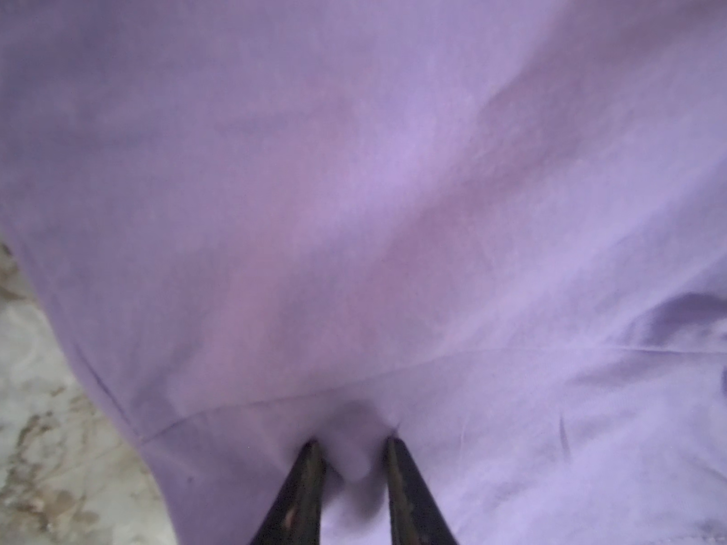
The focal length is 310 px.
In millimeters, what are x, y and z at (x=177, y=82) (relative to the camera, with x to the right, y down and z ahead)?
(-47, -44, 77)

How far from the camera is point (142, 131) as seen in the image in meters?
0.078

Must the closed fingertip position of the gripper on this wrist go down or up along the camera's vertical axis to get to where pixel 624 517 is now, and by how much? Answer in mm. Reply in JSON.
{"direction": "down", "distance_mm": 23}

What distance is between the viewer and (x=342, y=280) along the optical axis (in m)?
0.086

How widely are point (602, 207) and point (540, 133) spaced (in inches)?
0.99

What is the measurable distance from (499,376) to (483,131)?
66 millimetres

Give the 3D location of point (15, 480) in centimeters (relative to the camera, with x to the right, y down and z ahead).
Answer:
(-10.8, 6.0, 8.8)

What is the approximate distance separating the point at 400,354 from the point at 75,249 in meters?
0.093

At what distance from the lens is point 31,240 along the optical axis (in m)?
0.079

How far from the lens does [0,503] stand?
89mm

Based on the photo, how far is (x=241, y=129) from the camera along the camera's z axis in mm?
80

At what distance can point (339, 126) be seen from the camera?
0.080 meters

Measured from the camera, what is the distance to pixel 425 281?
3.42 inches

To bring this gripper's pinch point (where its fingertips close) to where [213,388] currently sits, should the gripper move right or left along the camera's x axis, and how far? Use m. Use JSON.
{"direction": "left", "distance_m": 0.040}

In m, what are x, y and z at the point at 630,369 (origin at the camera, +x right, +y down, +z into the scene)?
(0.081, 0.028, 0.095)

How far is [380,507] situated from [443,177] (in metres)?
0.096

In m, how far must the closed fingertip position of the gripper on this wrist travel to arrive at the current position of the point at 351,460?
0.001

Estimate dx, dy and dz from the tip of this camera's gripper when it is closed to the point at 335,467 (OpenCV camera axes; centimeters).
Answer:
(-0.5, 0.3, 0.1)

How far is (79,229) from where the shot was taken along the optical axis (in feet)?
0.259

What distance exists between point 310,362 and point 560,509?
0.314 feet

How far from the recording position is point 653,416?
0.098 m

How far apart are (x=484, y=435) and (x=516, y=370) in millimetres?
22
